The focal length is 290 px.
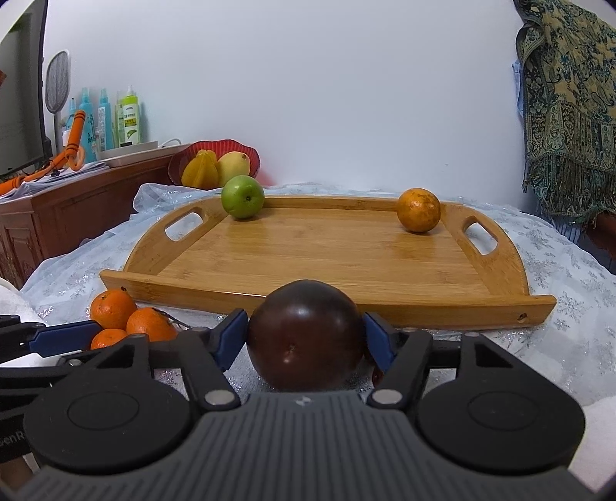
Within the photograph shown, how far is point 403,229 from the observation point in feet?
1.07

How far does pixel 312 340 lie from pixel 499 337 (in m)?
0.15

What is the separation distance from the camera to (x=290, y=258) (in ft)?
0.90

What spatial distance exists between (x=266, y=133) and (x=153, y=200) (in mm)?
369

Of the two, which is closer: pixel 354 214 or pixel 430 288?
pixel 430 288

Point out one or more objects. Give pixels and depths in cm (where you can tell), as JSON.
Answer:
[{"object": "dark plum-coloured fruit", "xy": [306, 335], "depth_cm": 11.2}, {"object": "orange", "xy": [418, 210], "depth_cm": 29.6}, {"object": "pale glittery cloth", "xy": [558, 269]}, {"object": "red bowl", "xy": [231, 148]}, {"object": "green apple", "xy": [243, 197], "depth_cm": 35.6}]

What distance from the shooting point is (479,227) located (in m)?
0.32

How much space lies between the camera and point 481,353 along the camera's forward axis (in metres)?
0.08

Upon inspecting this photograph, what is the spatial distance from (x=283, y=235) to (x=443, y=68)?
616 millimetres

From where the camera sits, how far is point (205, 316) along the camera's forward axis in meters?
0.20

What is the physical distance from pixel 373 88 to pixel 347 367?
0.69 meters

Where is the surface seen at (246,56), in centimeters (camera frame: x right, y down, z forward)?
(-15.9, -51.5, 64.5)

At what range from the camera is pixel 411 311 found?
17.0cm

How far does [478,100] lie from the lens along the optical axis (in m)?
0.57

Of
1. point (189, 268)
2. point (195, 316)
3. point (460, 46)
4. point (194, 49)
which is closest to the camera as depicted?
point (195, 316)

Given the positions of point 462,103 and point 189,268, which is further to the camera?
point 462,103

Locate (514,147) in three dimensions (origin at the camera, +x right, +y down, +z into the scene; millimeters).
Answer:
(563, -266, 584)

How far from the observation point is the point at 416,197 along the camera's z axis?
300 millimetres
